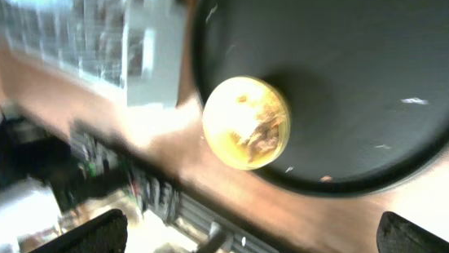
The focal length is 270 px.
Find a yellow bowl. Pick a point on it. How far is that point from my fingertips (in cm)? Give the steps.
Where the fingertips would meet: at (249, 224), depth: about 9.5 cm
Yellow bowl: at (224, 117), depth: about 39.7 cm
Ahead = object depth - fingertip depth = 39.7 - 9.5 = 30.2 cm
Right of the fingertips: about -3.8 cm
Down from the fingertips: about -5.0 cm
Straight-line distance = sqrt(ahead^2 + right^2 + down^2) = sqrt(30.2^2 + (-3.8)^2 + (-5.0)^2) = 30.8 cm
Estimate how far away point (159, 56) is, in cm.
39.2
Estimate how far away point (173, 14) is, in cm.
38.5
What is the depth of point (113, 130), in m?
0.571
